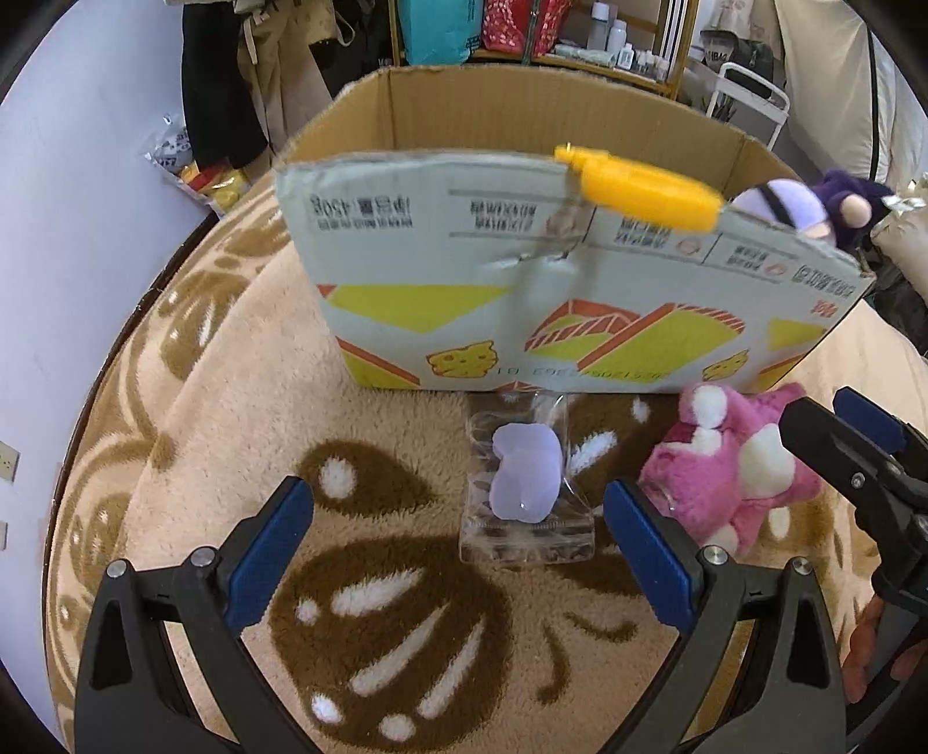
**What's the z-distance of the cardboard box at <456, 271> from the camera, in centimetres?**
9.8 cm

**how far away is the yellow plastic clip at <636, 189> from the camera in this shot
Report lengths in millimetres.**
40 mm

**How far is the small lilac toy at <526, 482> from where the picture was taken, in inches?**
5.5 in

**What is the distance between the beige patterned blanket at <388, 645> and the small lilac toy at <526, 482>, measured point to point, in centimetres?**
9.2 cm

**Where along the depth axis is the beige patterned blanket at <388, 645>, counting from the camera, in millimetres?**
116 mm

